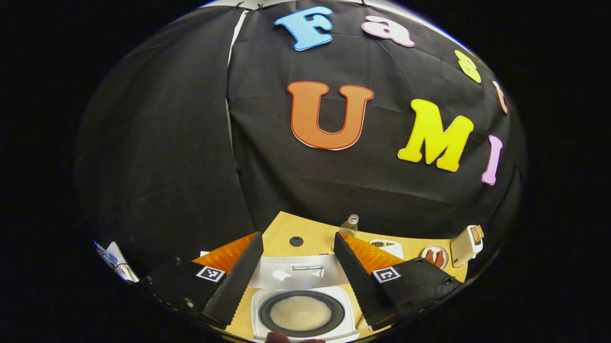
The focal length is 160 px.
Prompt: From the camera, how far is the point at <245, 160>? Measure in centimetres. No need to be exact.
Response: It's about 67 cm away.

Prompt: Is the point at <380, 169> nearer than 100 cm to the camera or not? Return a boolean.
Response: true

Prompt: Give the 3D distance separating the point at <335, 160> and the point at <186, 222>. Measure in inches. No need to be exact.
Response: It comes to 28 in.

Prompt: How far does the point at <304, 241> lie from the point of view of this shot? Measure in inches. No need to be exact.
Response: 20 in from the camera.

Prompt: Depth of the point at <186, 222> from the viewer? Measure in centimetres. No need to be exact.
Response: 48 cm, roughly.

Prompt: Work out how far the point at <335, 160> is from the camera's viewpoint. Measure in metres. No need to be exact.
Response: Depth: 0.58 m.

